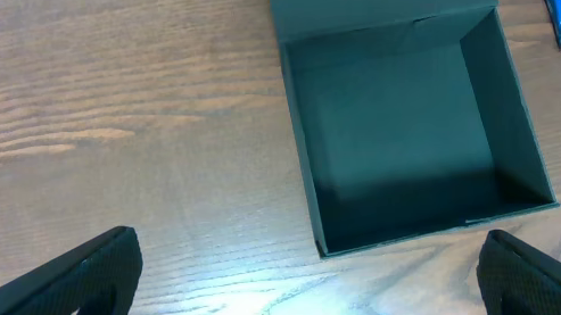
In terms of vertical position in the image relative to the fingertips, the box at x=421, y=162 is further up.
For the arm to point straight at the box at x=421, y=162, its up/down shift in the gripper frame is 138 millimeters down.
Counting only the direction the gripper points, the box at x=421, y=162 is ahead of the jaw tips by 253 millimeters.
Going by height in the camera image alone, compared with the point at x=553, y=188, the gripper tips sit lower.
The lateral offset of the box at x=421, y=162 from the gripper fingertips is 120 millimeters to the right.
